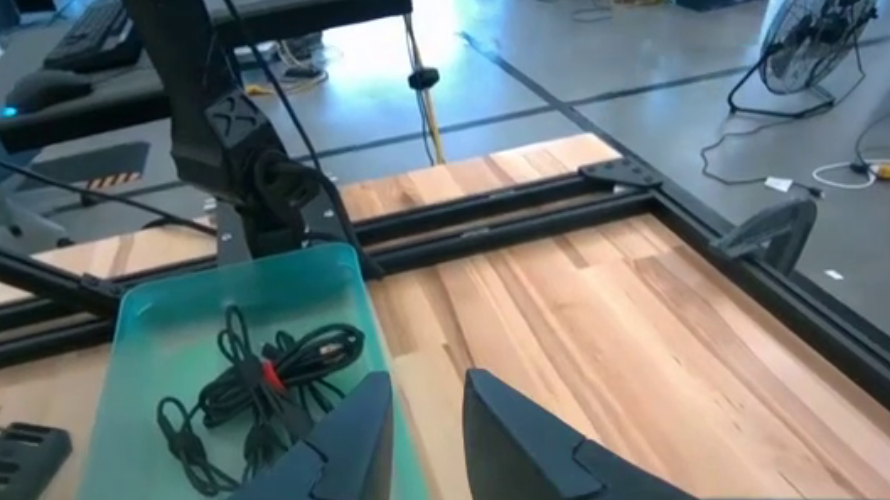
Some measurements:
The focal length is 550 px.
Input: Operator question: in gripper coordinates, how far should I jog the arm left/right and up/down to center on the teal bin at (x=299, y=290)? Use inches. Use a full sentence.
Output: The sideways and vertical offset from the gripper's axis to the teal bin at (x=299, y=290) is 3.1 inches to the left and 4.0 inches down.
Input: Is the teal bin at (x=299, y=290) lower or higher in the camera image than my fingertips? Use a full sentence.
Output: The teal bin at (x=299, y=290) is higher in the camera image.
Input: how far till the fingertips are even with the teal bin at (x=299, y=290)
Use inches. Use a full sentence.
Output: The fingertips would come level with the teal bin after a forward move of 13.8 inches.
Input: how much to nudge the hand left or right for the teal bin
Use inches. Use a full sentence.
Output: The left/right gap between the gripper fingers and the teal bin measures 3.1 inches to the left.
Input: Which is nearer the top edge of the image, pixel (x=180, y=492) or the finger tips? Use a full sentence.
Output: The finger tips are nearer the top of the image than pixel (x=180, y=492).
